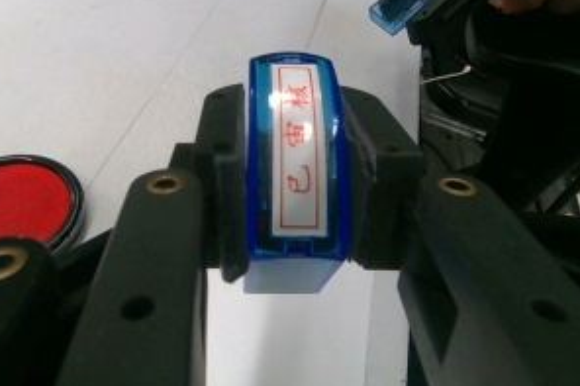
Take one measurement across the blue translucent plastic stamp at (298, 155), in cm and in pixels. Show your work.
True size ≈ 6.3 cm
Edges: (296, 293), (300, 54)
Apparent size = √((300 - 296)² + (293 - 54)²) = 239 px
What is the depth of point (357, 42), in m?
0.402
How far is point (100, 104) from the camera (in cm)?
28.9
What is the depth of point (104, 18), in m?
0.345
